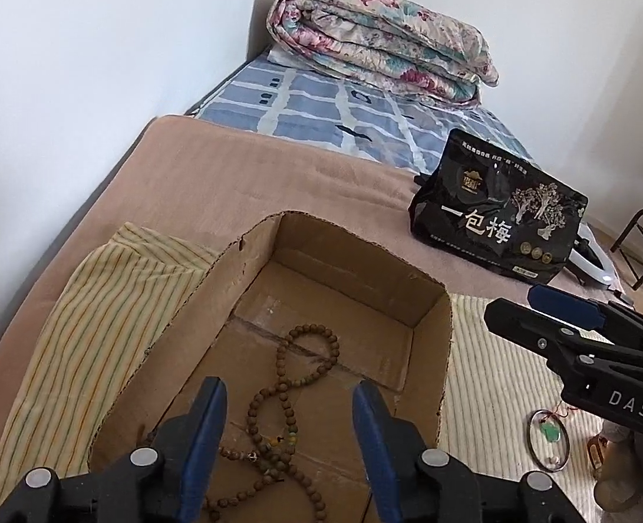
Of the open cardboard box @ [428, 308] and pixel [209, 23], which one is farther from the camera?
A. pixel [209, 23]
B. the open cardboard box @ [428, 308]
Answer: A
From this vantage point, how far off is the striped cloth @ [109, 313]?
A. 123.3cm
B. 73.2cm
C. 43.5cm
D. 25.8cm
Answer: D
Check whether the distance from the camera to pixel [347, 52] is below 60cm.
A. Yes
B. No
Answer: B
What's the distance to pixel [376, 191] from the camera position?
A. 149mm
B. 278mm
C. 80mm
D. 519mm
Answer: D
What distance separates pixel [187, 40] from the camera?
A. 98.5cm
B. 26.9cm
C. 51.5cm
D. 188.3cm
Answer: C
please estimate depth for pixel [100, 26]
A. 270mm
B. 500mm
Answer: A
